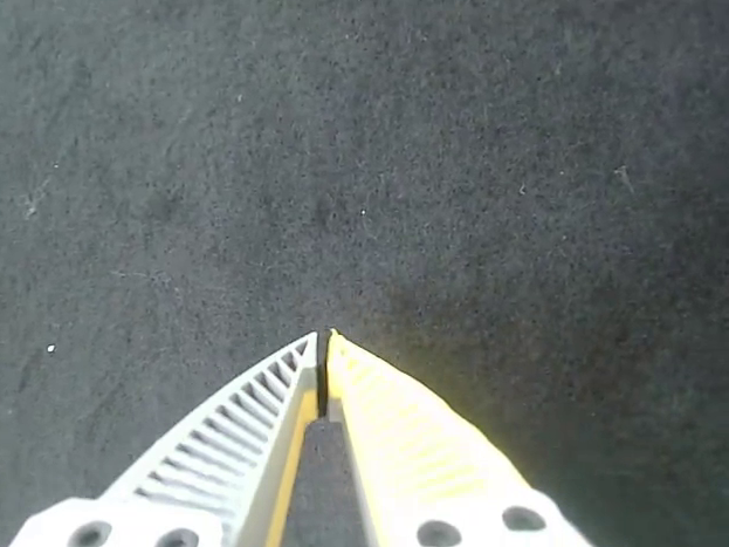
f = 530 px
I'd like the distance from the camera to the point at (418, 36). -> 152 mm
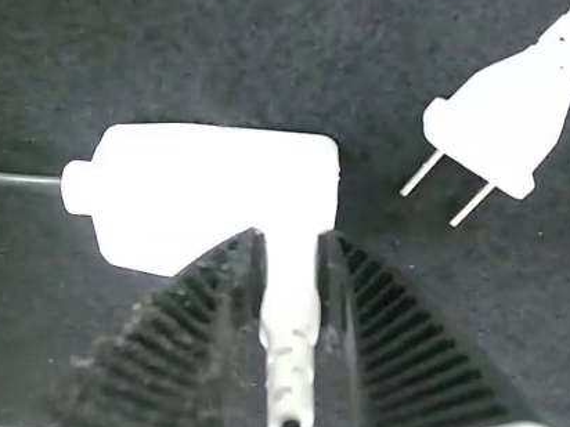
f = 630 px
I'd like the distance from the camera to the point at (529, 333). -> 160 mm
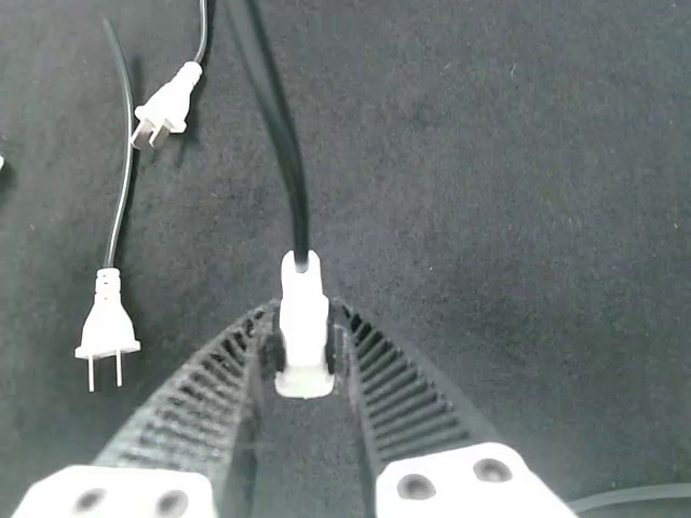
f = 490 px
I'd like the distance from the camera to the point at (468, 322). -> 204 mm
